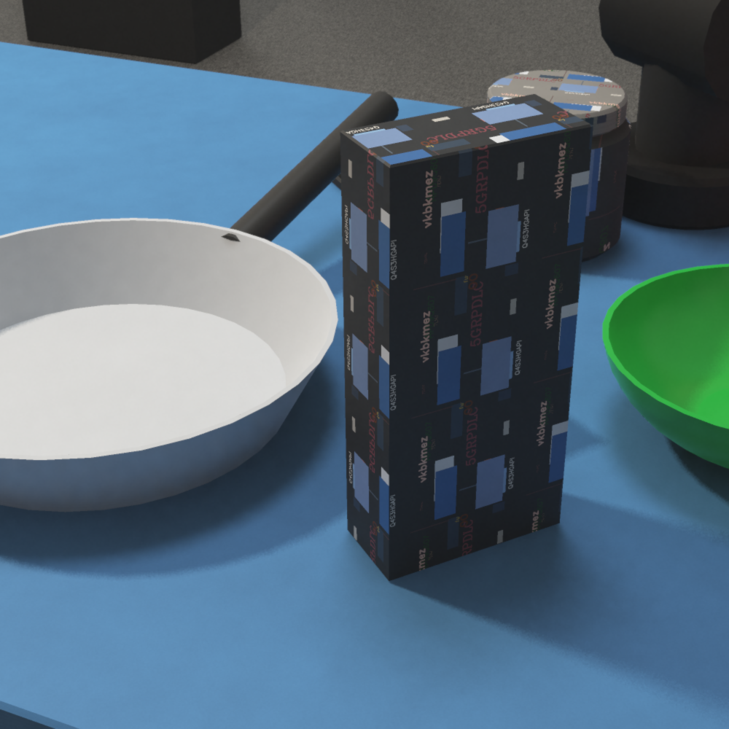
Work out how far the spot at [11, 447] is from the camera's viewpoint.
About 63.2 centimeters
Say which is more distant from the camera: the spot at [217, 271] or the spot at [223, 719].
The spot at [217, 271]
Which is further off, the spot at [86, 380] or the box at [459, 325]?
The spot at [86, 380]
